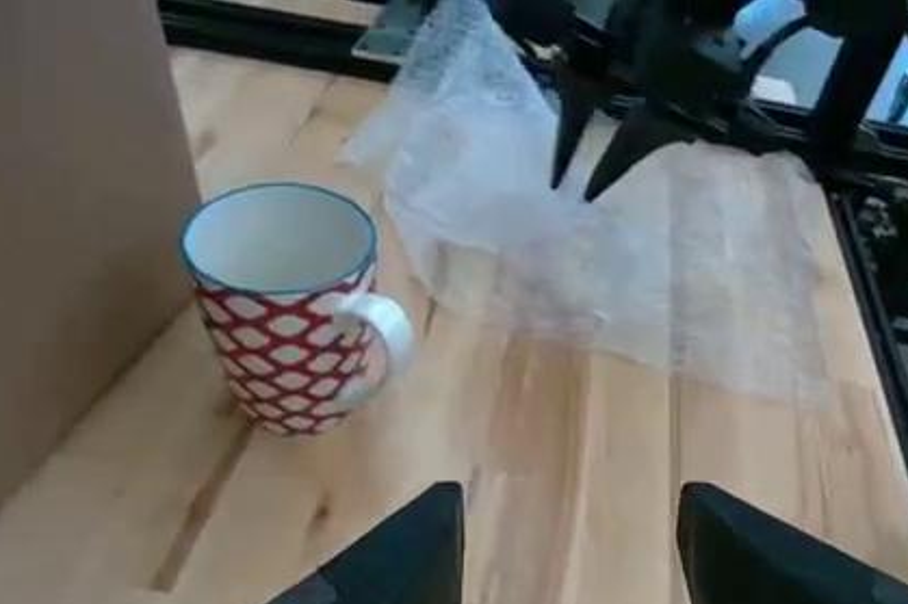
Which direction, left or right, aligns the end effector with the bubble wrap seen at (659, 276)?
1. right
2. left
1
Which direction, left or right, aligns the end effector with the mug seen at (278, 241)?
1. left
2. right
1
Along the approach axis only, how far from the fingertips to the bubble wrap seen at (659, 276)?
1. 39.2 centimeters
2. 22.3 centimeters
1
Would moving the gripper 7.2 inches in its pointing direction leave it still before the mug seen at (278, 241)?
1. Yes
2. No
1
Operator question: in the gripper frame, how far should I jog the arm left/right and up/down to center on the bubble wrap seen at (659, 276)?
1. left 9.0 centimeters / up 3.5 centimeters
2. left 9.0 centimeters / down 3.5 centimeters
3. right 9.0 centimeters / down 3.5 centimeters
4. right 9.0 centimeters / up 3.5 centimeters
3
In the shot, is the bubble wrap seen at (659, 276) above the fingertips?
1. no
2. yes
2
